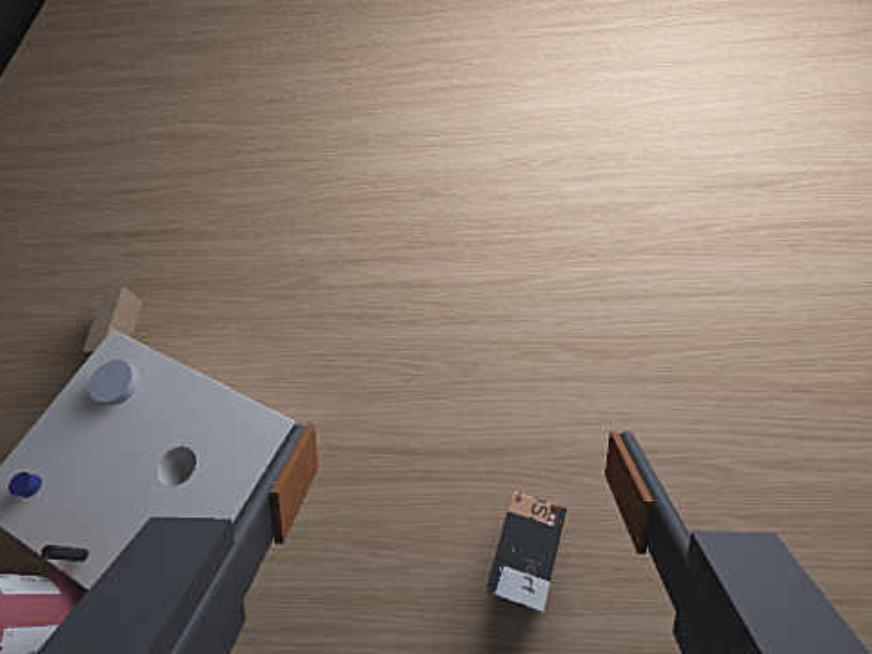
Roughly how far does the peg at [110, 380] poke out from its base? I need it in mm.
Around 10 mm.
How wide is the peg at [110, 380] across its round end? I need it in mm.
Around 37 mm.
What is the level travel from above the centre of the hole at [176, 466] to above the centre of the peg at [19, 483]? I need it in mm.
Around 117 mm.
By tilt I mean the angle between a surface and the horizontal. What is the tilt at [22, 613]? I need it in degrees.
Around 90 degrees.
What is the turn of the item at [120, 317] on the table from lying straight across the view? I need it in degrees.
Around 89 degrees.
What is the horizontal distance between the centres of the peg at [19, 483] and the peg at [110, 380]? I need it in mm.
Around 94 mm.
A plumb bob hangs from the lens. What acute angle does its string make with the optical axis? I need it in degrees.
Around 28 degrees.
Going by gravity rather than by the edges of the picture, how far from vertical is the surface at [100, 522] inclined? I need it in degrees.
Around 90 degrees.
